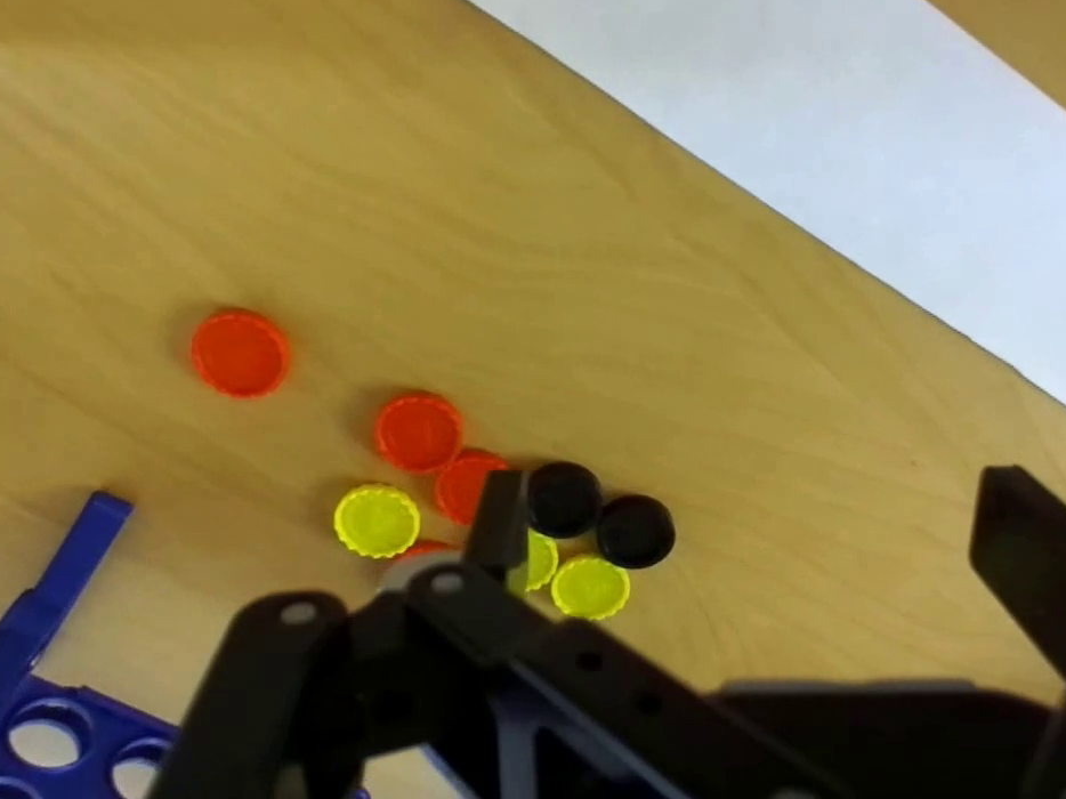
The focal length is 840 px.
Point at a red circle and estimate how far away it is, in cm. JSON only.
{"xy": [241, 346], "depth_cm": 28.5}
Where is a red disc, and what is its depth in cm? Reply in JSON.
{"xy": [418, 424], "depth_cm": 30.5}
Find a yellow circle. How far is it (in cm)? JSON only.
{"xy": [378, 515], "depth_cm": 32.1}
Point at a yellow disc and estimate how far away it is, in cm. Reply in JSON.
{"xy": [550, 551], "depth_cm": 33.2}
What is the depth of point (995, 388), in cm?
30.8
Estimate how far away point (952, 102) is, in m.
0.26
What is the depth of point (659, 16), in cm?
24.6
